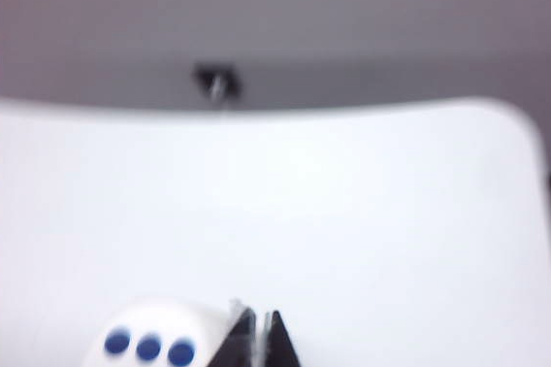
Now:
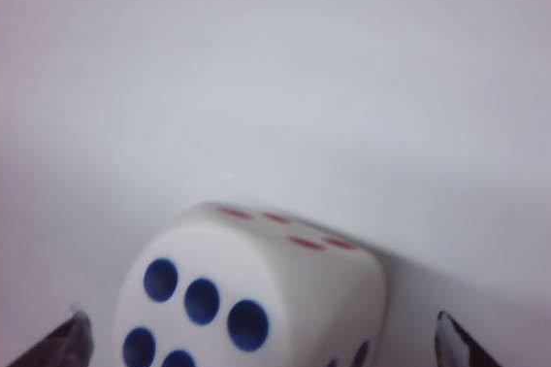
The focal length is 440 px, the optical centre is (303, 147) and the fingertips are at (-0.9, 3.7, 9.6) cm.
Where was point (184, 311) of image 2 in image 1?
[136, 354]
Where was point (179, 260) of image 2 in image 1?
[131, 325]
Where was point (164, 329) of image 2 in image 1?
out of view
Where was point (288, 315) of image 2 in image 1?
[207, 339]
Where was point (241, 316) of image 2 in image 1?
[176, 348]
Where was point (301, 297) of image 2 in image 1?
[213, 330]
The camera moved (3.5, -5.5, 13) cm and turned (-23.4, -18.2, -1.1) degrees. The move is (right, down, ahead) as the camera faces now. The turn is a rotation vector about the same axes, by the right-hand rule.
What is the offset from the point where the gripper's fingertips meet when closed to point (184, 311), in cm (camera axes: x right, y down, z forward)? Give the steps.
Match in image 1: (136, 354)
Lens distortion: small
Corrected for the turn = (136, 354) rotated by (23.4, 18.2, 1.1) degrees = (291, 152)
Parallax in y = 152 - 311 = -159 px
Pixels from centre = 152 - 147 = 5 px
Depth = (focal length * move down - pixels from centre * move ahead) / parallax = (440 * (-5.5) - 5 * 13) / (-159) = (-2420 - 65) / (-159) = -2485 / (-159) = 15.6 cm
Right of the camera = (x - centre x) * depth / focal length = (184 - 303) * 15.6 / 440 = -4.2 cm
Down from the camera = (y - centre y) * depth / focal length = (311 - 147) * 15.6 / 440 = 5.8 cm
From the fingertips = (right, down, depth) - fingertips = (-4.2, 5.8, 15.6) - (-0.9, 3.7, 9.6) = (-3.3, 2.1, 6.0) cm
Between the fingers? no
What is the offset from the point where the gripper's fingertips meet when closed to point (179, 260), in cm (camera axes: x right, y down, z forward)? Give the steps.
Match in image 1: (131, 325)
Lens distortion: small
Corrected for the turn = (131, 325) rotated by (23.4, 18.2, 1.1) degrees = (285, 129)
Parallax in y = 129 - 260 = -131 px
Pixels from centre = 129 - 147 = -18 px
Depth = (focal length * move down - pixels from centre * move ahead) / parallax = (440 * (-5.5) - (-18) * 13) / (-131) = (-2420 - (-234)) / (-131) = -2186 / (-131) = 16.7 cm
Right of the camera = (x - centre x) * depth / focal length = (179 - 303) * 16.7 / 440 = -4.7 cm
Down from the camera = (y - centre y) * depth / focal length = (260 - 147) * 16.7 / 440 = 4.3 cm
From the fingertips = (right, down, depth) - fingertips = (-4.7, 4.3, 16.7) - (-0.9, 3.7, 9.6) = (-3.8, 0.6, 7.1) cm
Between the fingers? no
